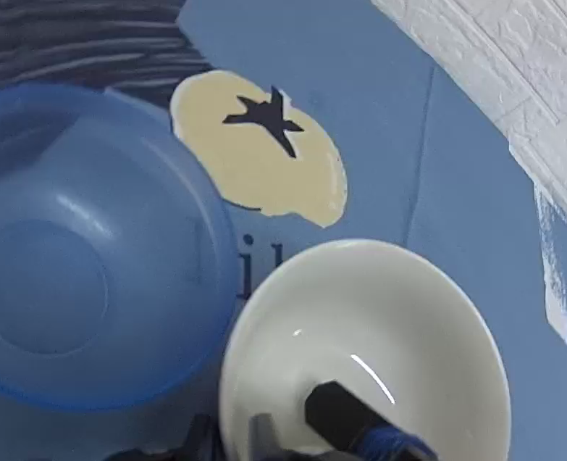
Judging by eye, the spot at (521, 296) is 37.7 centimeters from the camera.
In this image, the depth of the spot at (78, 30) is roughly 23.6 centimeters.
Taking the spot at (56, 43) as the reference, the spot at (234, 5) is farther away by 10.5 centimeters.
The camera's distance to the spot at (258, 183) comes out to 25.7 centimeters.
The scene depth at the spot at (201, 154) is 24.4 centimeters.
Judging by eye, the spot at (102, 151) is 17.4 centimeters from the camera.
